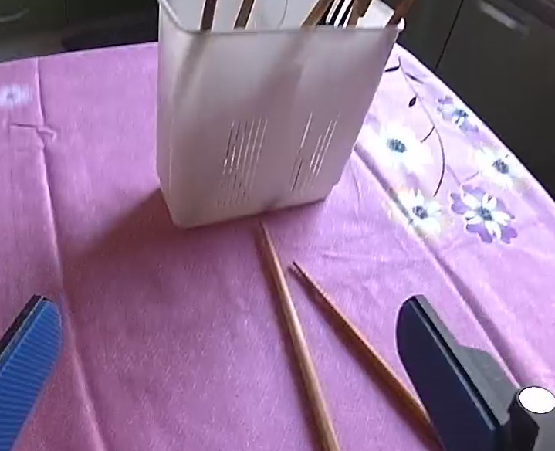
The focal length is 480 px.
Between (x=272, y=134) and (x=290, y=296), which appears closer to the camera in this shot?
(x=272, y=134)

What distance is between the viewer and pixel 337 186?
1.310 feet

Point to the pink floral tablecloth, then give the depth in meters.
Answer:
[140, 289], 0.297 meters

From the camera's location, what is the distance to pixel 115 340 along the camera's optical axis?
0.270 metres

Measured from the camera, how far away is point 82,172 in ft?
1.152

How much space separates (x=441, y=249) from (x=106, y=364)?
0.268 metres

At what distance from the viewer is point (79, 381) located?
248 millimetres

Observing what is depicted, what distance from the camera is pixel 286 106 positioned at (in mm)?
279

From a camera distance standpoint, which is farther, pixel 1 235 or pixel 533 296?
pixel 533 296

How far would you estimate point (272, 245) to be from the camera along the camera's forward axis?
1.115ft

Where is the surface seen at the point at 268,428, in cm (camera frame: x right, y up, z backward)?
(-0.3, -11.7, -25.6)

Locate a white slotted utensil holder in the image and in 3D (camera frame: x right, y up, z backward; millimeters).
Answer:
(268,107), at (-5, 69, -273)

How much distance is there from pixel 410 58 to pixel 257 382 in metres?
0.486

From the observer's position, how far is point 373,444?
261mm

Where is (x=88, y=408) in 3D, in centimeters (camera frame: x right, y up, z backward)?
(-10.3, -10.6, -23.9)

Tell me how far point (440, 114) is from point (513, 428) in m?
0.489

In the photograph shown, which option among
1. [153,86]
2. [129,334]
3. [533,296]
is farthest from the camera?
[153,86]

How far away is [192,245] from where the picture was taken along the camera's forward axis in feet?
1.078

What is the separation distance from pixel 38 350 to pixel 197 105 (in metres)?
0.181
